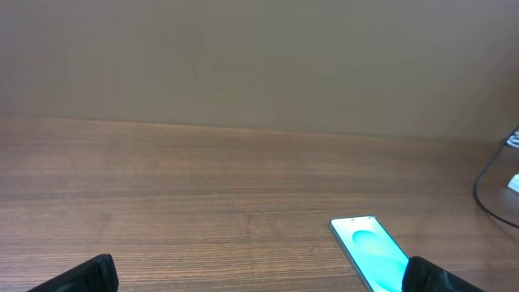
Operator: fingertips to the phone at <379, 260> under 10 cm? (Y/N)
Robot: N
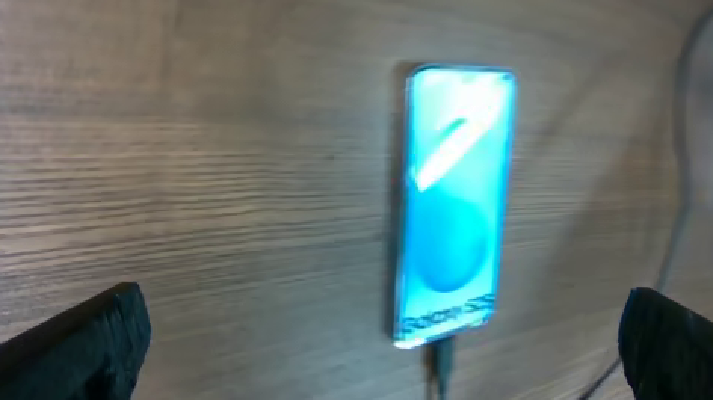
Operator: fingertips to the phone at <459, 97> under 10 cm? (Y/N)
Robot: N
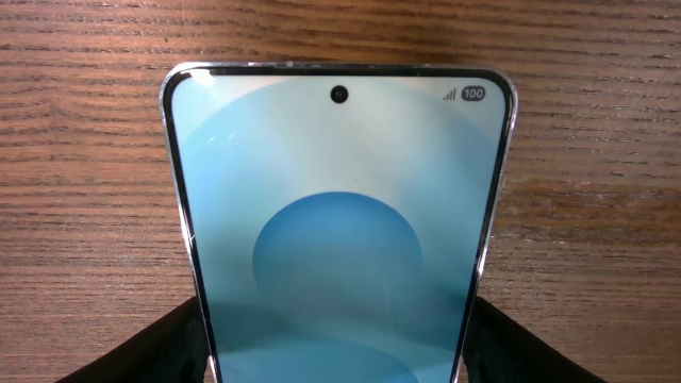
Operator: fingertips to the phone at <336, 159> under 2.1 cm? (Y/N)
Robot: N
